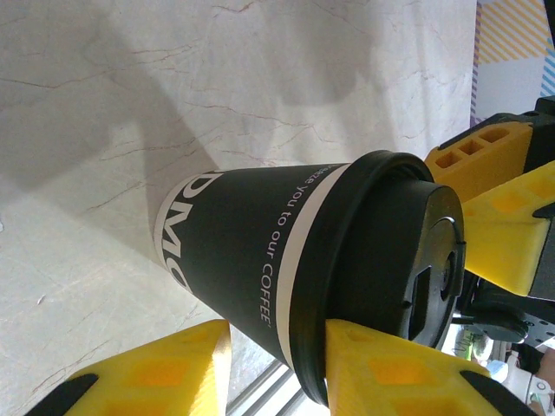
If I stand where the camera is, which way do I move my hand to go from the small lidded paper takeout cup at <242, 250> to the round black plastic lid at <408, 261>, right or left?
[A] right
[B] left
A
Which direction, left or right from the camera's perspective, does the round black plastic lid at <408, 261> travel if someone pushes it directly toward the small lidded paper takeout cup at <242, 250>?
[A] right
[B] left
B
